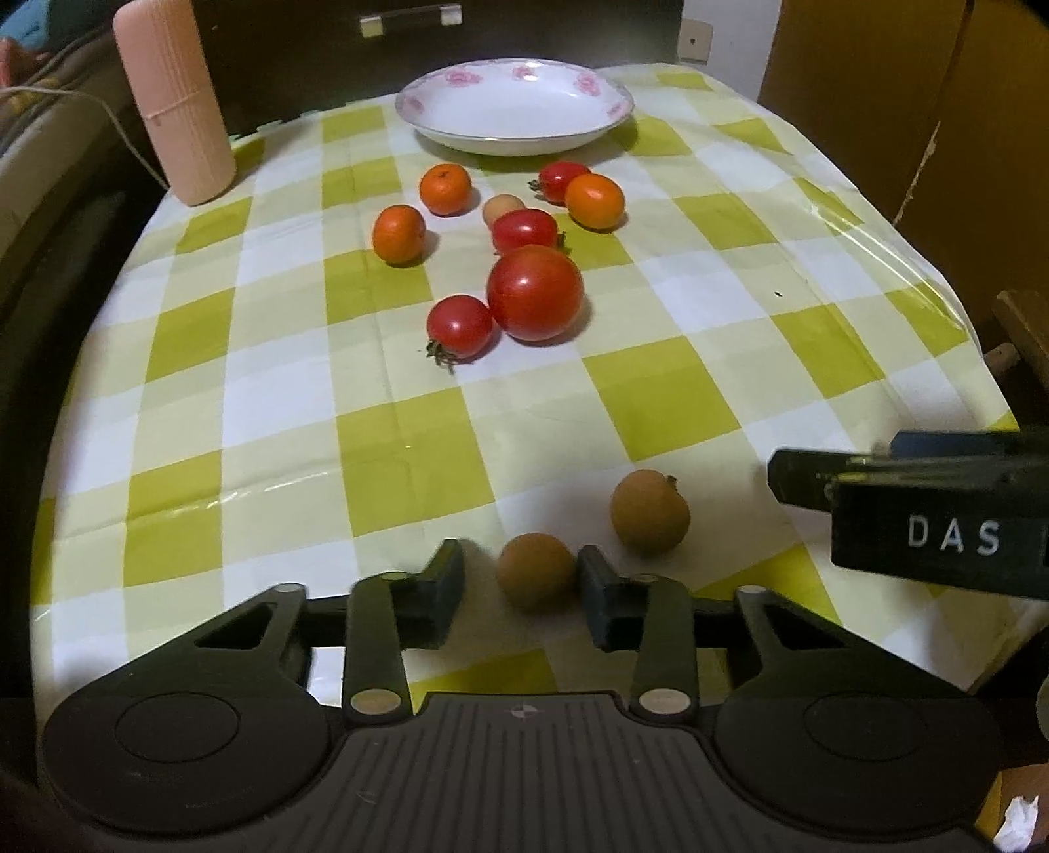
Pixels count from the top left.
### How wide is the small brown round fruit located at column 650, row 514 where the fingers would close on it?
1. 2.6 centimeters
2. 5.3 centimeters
1.

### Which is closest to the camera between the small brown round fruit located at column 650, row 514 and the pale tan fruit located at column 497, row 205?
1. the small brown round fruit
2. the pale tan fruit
1.

